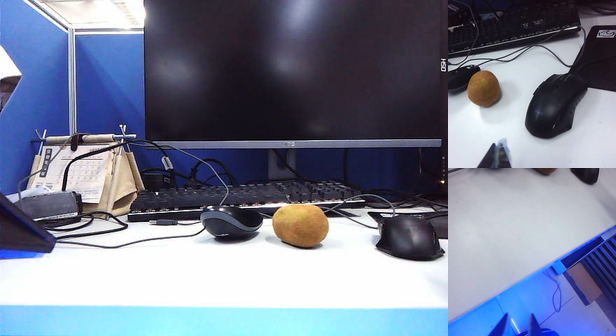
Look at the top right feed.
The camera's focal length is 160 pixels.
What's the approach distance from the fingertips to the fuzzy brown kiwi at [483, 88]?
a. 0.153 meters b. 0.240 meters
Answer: a.
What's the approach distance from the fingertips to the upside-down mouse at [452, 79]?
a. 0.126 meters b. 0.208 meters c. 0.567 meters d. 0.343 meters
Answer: b.
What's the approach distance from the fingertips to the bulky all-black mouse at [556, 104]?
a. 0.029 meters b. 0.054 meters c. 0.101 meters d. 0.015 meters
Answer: c.
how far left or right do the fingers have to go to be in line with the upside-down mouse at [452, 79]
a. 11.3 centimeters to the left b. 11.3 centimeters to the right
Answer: a.
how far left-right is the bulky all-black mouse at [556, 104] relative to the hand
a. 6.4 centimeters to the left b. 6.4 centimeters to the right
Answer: b.
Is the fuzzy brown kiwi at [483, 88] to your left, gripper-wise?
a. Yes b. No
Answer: a.
